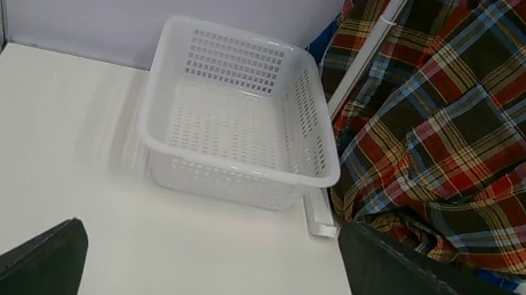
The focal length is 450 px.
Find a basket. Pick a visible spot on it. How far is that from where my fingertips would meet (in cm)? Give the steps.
Where the fingertips would meet: pixel (214, 233), depth ≈ 14.9 cm
Basket: pixel (234, 119), depth ≈ 76.1 cm
Forward = object depth - fingertip depth = 76.1 - 14.9 = 61.2 cm
Right of the fingertips ≈ 2.7 cm
Down from the fingertips ≈ -11.5 cm
Total distance = √(forward² + right² + down²) = √(61.2² + 2.7² + (-11.5)²) = 62.3 cm
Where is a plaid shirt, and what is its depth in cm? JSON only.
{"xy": [461, 130], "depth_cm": 51.6}
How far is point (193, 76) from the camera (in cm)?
80.6
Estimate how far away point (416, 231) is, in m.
0.582
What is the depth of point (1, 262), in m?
0.103
